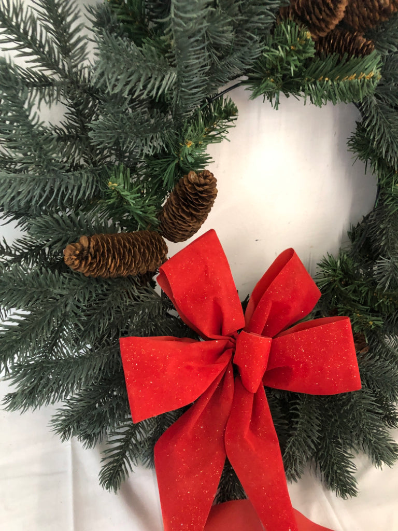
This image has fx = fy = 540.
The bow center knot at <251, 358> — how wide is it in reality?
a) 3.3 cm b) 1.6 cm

a

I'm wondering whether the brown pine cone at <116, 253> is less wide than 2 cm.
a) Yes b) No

b

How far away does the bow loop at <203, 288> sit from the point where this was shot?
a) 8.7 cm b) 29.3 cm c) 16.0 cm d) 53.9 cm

d

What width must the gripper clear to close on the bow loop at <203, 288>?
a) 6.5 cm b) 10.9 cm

a

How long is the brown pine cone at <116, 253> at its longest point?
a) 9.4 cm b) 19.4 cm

a

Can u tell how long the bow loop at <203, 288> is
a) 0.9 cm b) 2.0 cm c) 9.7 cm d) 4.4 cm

c

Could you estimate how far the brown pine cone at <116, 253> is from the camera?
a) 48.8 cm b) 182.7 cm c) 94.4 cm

a

